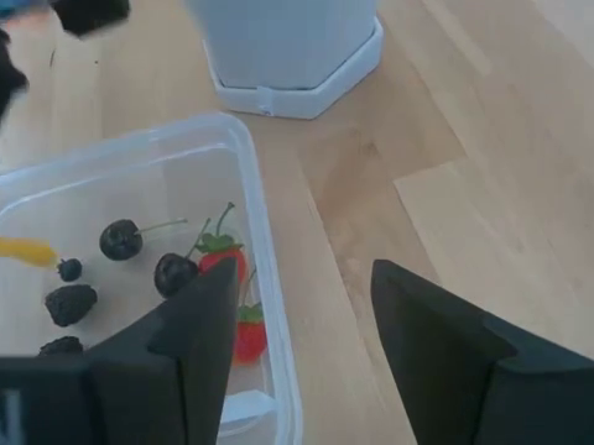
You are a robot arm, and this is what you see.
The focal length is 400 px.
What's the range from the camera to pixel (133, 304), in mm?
230 millimetres.
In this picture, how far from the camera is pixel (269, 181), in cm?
25.8 centimetres.
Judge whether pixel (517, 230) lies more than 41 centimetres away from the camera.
No.
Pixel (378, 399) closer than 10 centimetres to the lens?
No.
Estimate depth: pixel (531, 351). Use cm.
6.5 centimetres.
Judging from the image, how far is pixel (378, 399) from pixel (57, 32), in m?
0.429 metres.
